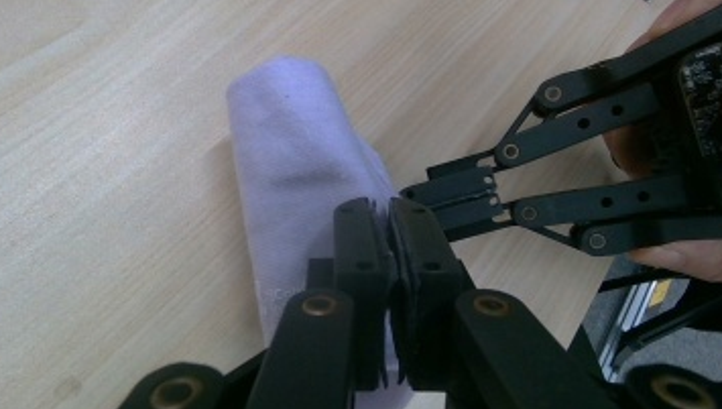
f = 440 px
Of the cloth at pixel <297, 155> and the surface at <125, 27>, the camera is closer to the cloth at pixel <297, 155>.
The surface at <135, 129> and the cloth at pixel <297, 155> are 6.5 centimeters apart.
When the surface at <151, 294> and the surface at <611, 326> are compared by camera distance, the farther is the surface at <611, 326>.
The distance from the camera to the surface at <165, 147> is 14.1 centimeters.
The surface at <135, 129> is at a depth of 13.7 centimeters.
